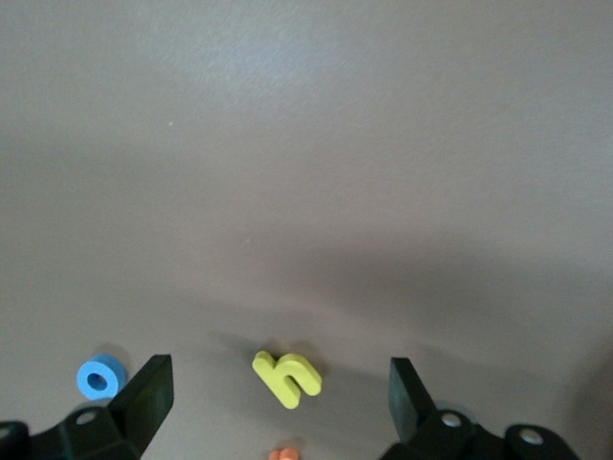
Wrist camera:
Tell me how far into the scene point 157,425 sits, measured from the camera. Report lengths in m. ~0.134 m
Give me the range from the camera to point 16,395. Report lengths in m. ~0.220 m
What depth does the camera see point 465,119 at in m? ~0.165 m
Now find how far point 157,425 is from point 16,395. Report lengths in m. ~0.149 m
